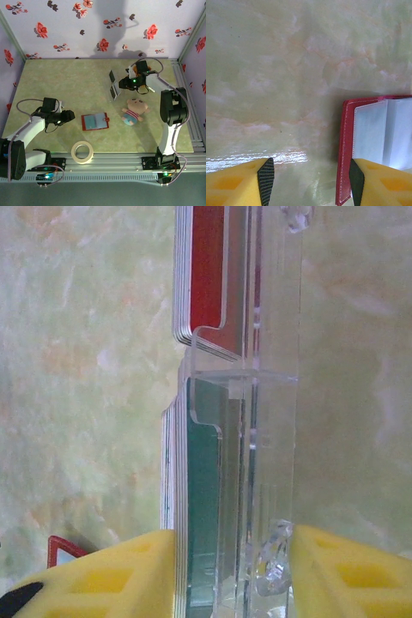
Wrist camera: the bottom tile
> Nearer to camera: the point at 220,544, or the point at 144,560?
point at 144,560
> what depth is the point at 319,420 at
Report lengths in centimetres.
16.5
> Does the camera see the point at 317,473 at a greater distance than the point at 401,455? Yes or no?
yes
> I need to know which of the point at 108,585 and the point at 133,415 is farther from the camera.
point at 133,415
> Distance from the point at 133,415 to the point at 144,560, in centimetres?
20.0
